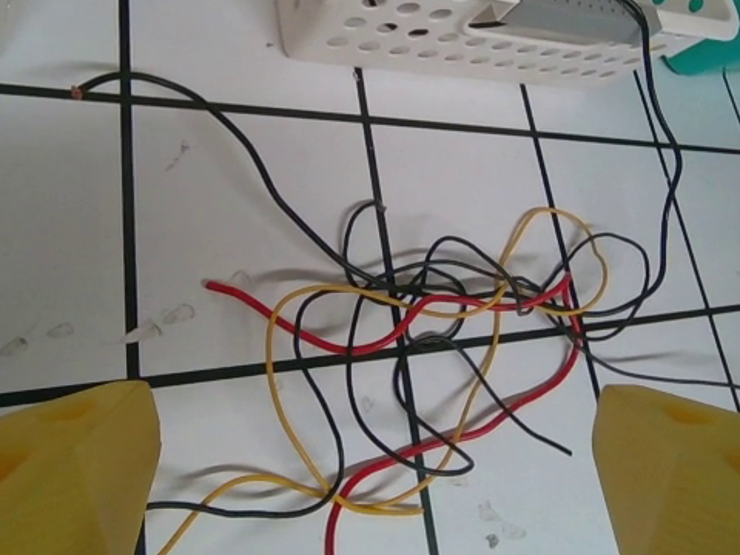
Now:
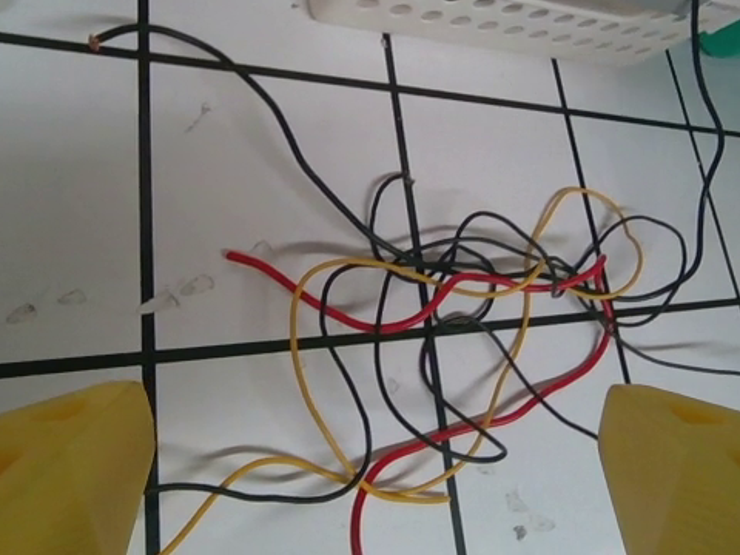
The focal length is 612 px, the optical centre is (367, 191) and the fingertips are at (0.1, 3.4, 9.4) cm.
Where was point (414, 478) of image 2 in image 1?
[388, 491]
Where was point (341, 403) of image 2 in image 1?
[315, 422]
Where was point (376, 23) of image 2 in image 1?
[347, 59]
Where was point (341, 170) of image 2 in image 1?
[314, 200]
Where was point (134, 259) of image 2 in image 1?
[119, 292]
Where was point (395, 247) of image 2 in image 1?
[366, 272]
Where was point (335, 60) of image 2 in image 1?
[308, 95]
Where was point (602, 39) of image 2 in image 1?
[566, 65]
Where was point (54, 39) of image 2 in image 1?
[40, 87]
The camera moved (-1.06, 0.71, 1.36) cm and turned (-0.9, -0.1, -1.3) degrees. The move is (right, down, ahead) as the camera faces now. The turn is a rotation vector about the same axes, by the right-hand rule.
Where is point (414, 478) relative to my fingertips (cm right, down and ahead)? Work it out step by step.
Same point in image 1: (388, 491)
Lens distortion: small
Without the rotation = (388, 491) rotated by (0.9, 0.1, 1.3) degrees = (382, 480)
Parallax in x = 382 - 414 = -32 px
Pixels from centre = 382 - 367 = 15 px
Depth = (focal length × move right - pixels from centre × move ahead) / parallax = (612 × (-1.06) - 15 × 1.36) / (-32) = (-648.72 - 20.4) / (-32) = -669.12 / (-32) = 20.9 cm
Right of the camera = (x - centre x) × depth / focal length = (414 - 367) × 20.9 / 612 = 1.6 cm
Down from the camera = (y - centre y) × depth / focal length = (478 - 191) × 20.9 / 612 = 9.8 cm
From the fingertips = (right, down, depth) - fingertips = (1.6, 9.8, 20.9) - (0.1, 3.4, 9.4) = (1.5, 6.4, 11.5) cm
Would closing now pinch that exact spot? no
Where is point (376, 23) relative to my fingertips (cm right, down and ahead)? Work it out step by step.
Same point in image 1: (347, 59)
Lens distortion: small
Without the rotation = (347, 59) rotated by (0.9, 0.1, 1.3) degrees = (351, 49)
Parallax in y = 49 - 23 = 26 px
Pixels from centre = 49 - 191 = -142 px
Depth = (focal length × move down - pixels from centre × move ahead) / parallax = (612 × 0.71 - (-142) × 1.36) / 26 = (434.52 - (-193.12)) / 26 = 627.64 / 26 = 24.1 cm
Right of the camera = (x - centre x) × depth / focal length = (376 - 367) × 24.1 / 612 = 0.4 cm
Down from the camera = (y - centre y) × depth / focal length = (23 - 191) × 24.1 / 612 = -6.6 cm
From the fingertips = (right, down, depth) - fingertips = (0.4, -6.6, 24.1) - (0.1, 3.4, 9.4) = (0.3, -10.0, 14.7) cm
Would closing now pinch that exact spot? no
